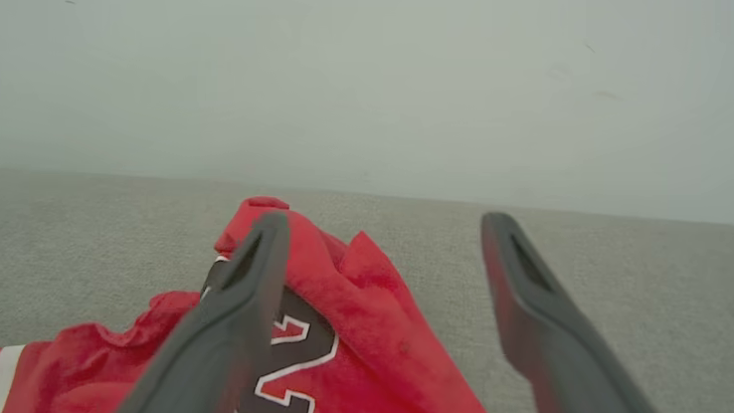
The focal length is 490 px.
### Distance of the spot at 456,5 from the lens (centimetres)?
Somewhere near 51.8 cm.

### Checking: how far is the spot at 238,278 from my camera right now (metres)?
Maybe 0.091 m.

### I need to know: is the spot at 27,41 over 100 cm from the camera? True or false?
false

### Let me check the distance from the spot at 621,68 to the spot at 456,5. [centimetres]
Around 19.1 cm, point to point.

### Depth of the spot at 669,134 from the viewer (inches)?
About 20.9 in from the camera.

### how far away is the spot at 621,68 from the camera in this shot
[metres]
The camera is 0.510 m from the spot at 621,68.

